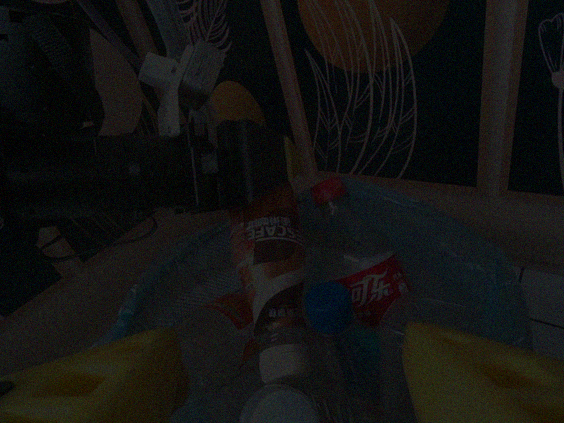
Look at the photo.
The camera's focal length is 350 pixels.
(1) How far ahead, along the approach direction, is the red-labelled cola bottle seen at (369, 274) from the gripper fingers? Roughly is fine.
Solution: 158 millimeters.
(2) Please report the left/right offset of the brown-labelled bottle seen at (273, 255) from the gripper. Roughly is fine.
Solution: Left by 8 millimeters.
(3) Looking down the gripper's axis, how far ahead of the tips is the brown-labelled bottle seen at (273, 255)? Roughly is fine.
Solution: 138 millimeters.
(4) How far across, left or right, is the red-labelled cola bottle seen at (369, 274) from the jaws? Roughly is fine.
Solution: Right by 67 millimeters.
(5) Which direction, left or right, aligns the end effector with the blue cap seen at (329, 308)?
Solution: Right.
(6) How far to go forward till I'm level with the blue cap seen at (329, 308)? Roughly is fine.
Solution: 99 millimeters.
